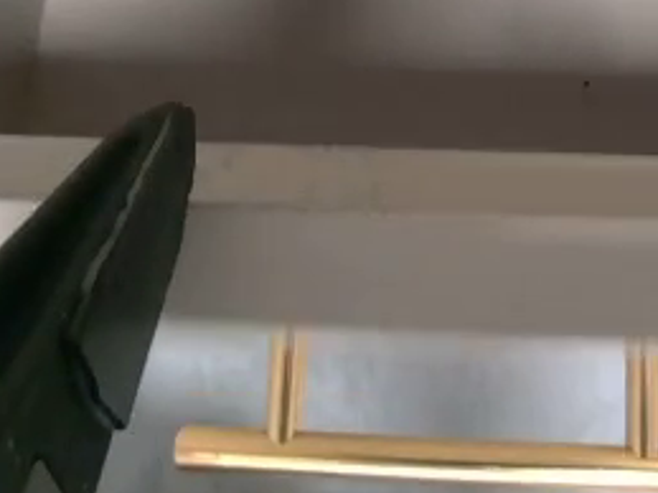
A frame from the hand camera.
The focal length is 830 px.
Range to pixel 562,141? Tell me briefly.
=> 29.2 cm, roughly.
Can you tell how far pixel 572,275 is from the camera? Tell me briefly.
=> I'd estimate 13.2 cm.
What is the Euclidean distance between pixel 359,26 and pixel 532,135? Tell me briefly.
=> I'd say 7.7 cm.
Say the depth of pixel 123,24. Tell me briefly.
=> About 31.4 cm from the camera.
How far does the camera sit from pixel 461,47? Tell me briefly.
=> Looks like 30.3 cm.
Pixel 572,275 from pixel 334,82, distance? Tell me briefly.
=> Approximately 19.1 cm.
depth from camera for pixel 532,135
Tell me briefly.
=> Its depth is about 29.3 cm.
